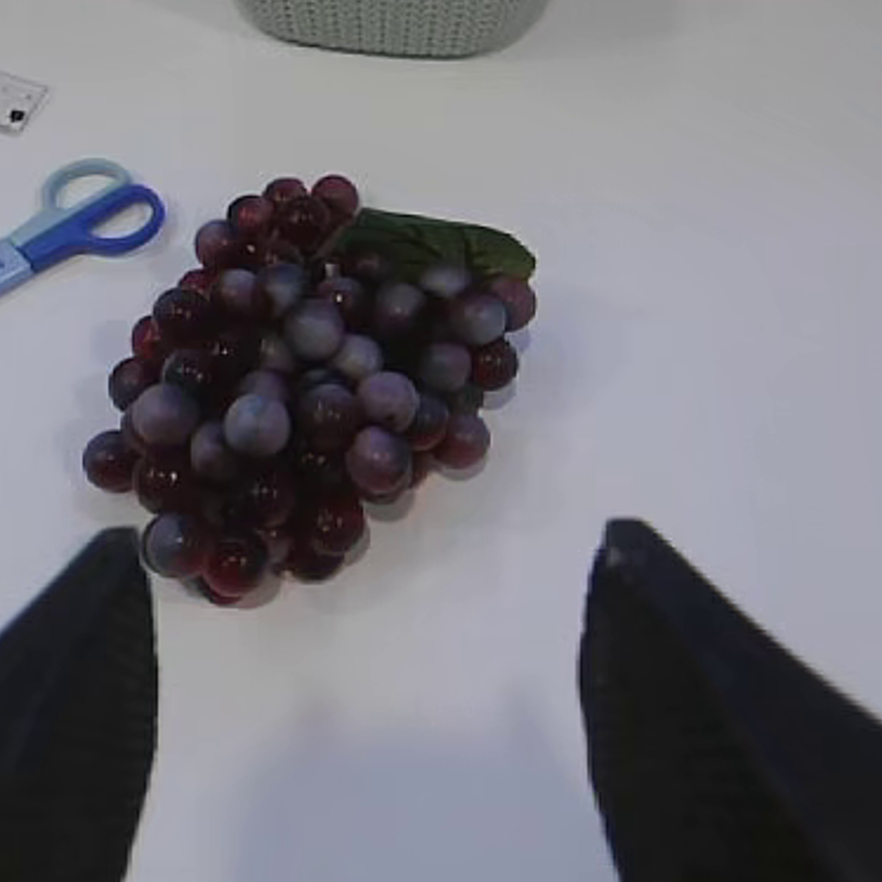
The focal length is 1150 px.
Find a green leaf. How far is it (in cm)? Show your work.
Pixel: (409, 239)
Opposite edges: (337, 235), (533, 266)
Size in pixels = √((533 - 337)² + (266 - 235)²) = 198 px
Actual size ≈ 6.4 cm
Distance = focal length · actual size / size in pixels = 1150 · 6.4 / 198 = 37.2 cm
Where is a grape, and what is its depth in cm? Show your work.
Pixel: (258, 428)
Opposite edges: (225, 425), (288, 425)
Size in pixels = 288 - 225 = 63 px
Actual size ≈ 1.7 cm
Distance = focal length · actual size / size in pixels = 1150 · 1.7 / 63 = 31.0 cm
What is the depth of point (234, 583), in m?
0.319
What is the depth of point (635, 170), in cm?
46.6
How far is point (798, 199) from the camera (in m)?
0.458
